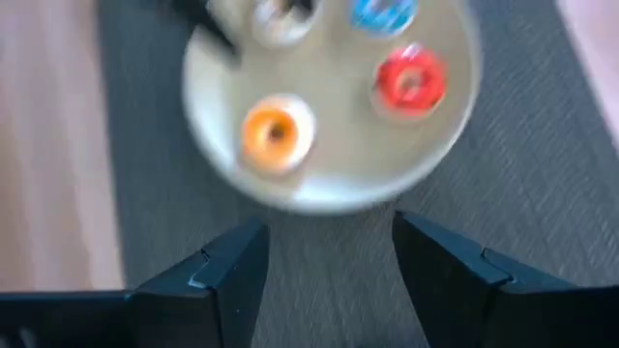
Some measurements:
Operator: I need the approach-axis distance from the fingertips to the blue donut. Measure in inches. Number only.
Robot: 5.5
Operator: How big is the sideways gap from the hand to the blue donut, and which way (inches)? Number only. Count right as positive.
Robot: 1.6
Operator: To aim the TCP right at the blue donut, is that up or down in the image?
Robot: up
